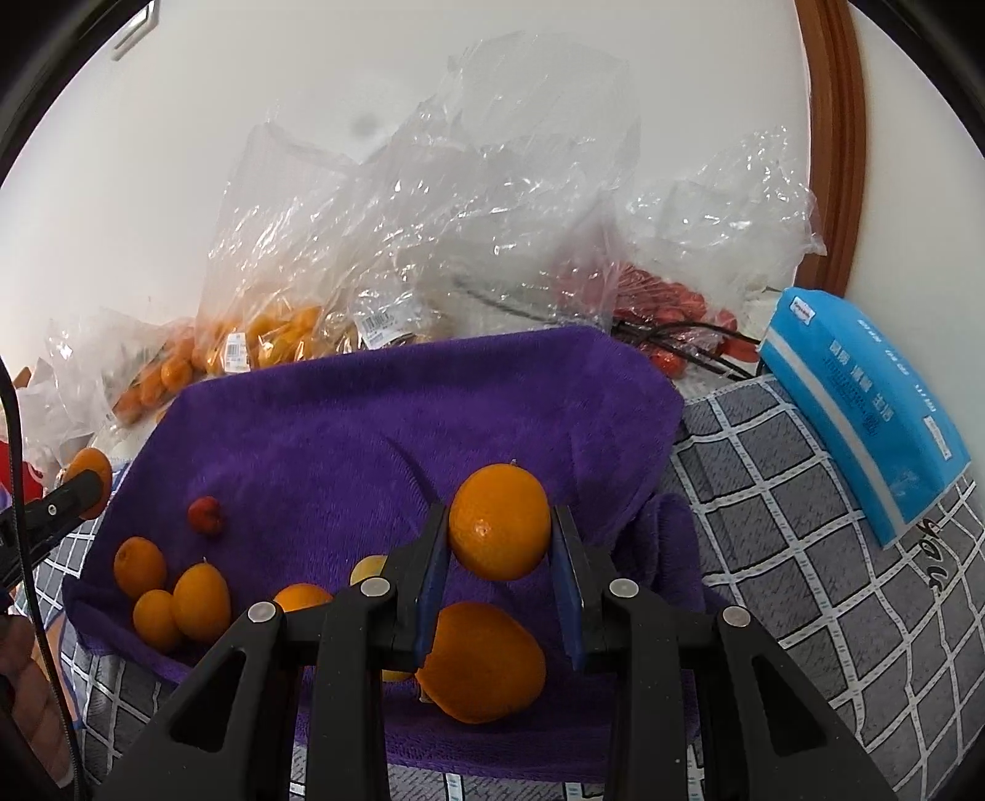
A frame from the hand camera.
Splitting the image down the middle, would the left piece hold more or less of the purple towel at pixel (326, 460) than the right piece?
A) less
B) more
=> B)
If the arm carries something sideways from the smooth orange at pixel (500, 510) to the yellow fruit at pixel (203, 607), which direction does it move across the picture, left or right?
A) left
B) right
=> A)
If a sensor reports each object's distance from the lens in meters, which reading would be lower, the blue tissue pack or the smooth orange at pixel (500, 510)?
A) the blue tissue pack
B) the smooth orange
=> B)
Suppose a robot must pull the purple towel at pixel (326, 460), not push it, so it ends up further off-centre in the image. Which side of the purple towel at pixel (326, 460) should the gripper hold, left or right?
A) right
B) left
=> B)
If the robot pushed the smooth orange at pixel (500, 510) sideways toward the yellow fruit at pixel (203, 607), would it push to the right or left, as seen by the camera?
A) right
B) left
=> B)
